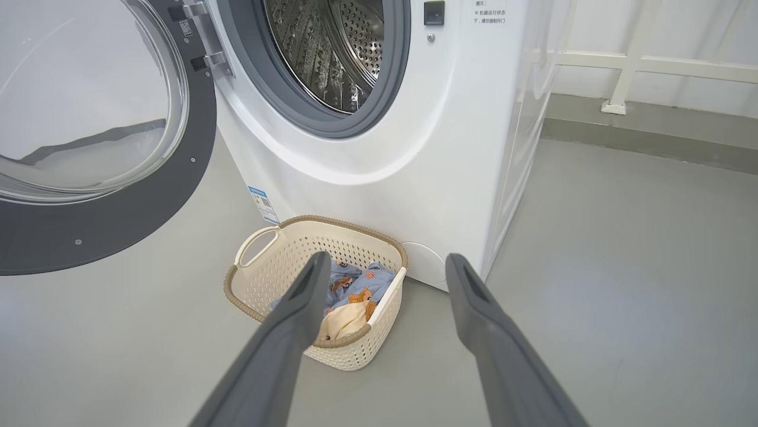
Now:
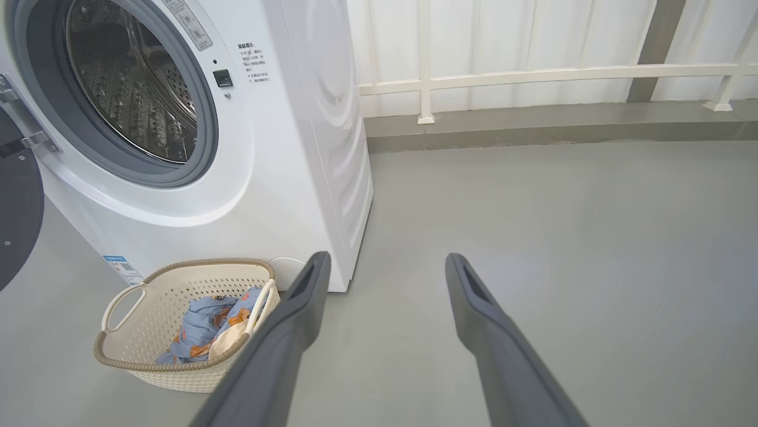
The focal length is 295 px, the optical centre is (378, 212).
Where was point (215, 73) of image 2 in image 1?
[427, 6]
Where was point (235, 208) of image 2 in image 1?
[390, 177]
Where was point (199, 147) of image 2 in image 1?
[374, 97]
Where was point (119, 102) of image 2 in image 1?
[293, 33]
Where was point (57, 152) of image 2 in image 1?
[230, 76]
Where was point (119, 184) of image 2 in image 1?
[279, 122]
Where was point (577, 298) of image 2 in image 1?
out of view
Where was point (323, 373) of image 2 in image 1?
[439, 392]
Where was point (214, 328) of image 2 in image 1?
[331, 295]
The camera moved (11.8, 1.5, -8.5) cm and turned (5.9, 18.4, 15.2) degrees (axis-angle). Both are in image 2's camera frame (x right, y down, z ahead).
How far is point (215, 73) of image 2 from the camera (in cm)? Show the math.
In image 1: (427, 6)
Lens distortion: small
Without the rotation = (427, 6) rotated by (-5.9, -18.4, -15.2) degrees = (282, 50)
Shift in x = 282 - 215 = 67 px
Pixels from centre = 282 - 378 = -96 px
Depth = (focal length * move right - pixels from centre * move ahead) / shift = (295 * 11.8 - (-96) * (-8.5)) / 67 = (3481 - 816) / 67 = 2665 / 67 = 39.8 cm
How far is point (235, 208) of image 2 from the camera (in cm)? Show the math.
In image 1: (390, 177)
Lens distortion: small
Without the rotation = (390, 177) rotated by (-5.9, -18.4, -15.2) degrees = (288, 218)
Shift in x = 288 - 235 = 53 px
Pixels from centre = 288 - 378 = -90 px
Depth = (focal length * move right - pixels from centre * move ahead) / shift = (295 * 11.8 - (-90) * (-8.5)) / 53 = (3481 - 765) / 53 = 2716 / 53 = 51.2 cm
